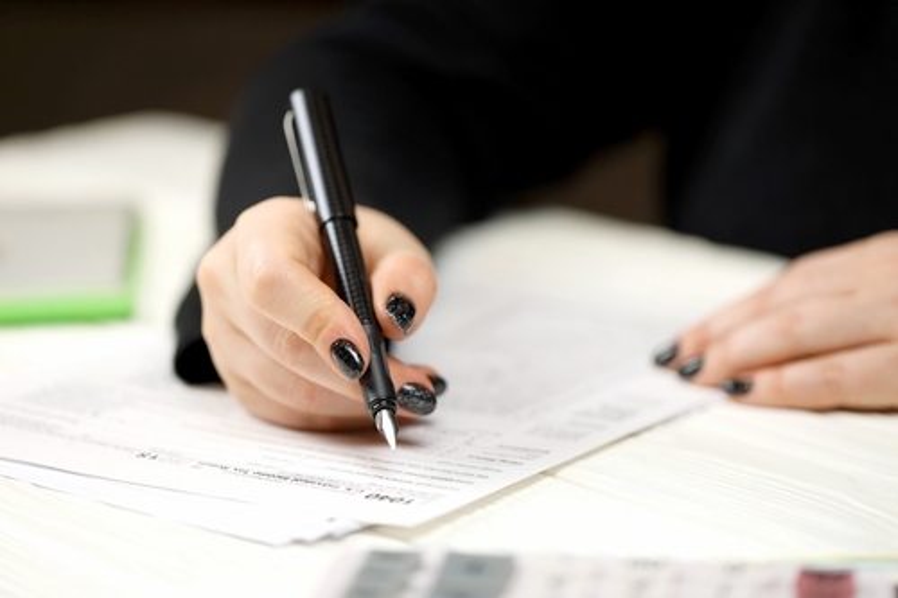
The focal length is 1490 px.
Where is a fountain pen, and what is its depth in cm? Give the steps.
Location: (338, 237)
Edge pixels: (299, 90), (392, 446)
Apparent size = sqrt((392 - 299)^2 + (446 - 90)^2) = 368 px
Real size: about 13.1 cm
Depth = focal length * real size / apparent size = 1490 * 13.1 / 368 = 53.0 cm
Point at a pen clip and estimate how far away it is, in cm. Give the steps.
Location: (297, 160)
Edge pixels: (288, 110), (309, 211)
Apparent size = sqrt((309 - 288)^2 + (211 - 110)^2) = 103 px
Real size: about 3.9 cm
Depth = focal length * real size / apparent size = 1490 * 3.9 / 103 = 56.4 cm
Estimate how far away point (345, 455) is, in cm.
49.4
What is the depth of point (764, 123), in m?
0.76
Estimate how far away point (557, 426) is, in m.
0.52
